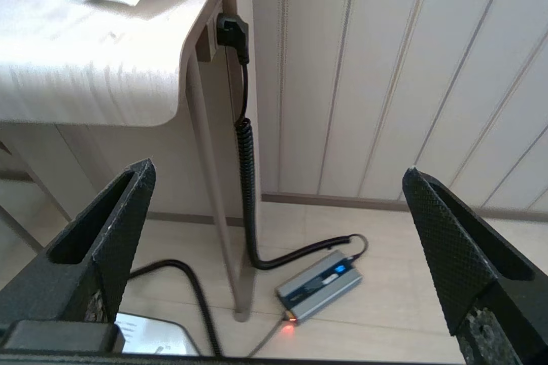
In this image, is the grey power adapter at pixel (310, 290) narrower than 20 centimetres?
yes

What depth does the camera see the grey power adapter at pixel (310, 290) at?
871 millimetres

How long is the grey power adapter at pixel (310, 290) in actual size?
219 millimetres

